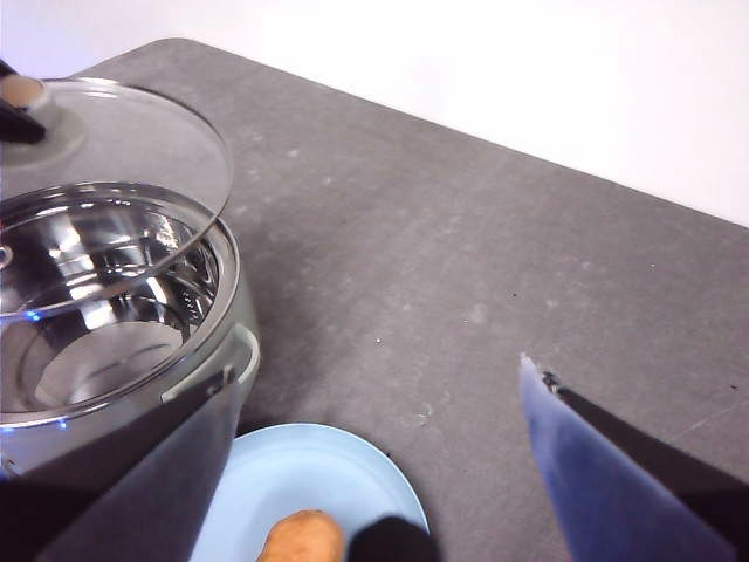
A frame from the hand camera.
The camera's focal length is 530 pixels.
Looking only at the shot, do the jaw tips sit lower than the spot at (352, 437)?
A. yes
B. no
B
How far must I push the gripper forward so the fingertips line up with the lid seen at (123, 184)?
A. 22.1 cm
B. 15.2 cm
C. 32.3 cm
C
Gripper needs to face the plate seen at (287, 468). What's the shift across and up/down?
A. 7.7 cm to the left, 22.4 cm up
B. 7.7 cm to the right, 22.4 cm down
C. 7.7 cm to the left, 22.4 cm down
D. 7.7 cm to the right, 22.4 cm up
C
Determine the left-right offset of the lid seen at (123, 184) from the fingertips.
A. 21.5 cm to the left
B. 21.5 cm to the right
A
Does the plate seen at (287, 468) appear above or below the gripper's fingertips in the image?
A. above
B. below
B
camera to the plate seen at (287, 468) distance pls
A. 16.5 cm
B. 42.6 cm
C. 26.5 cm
B
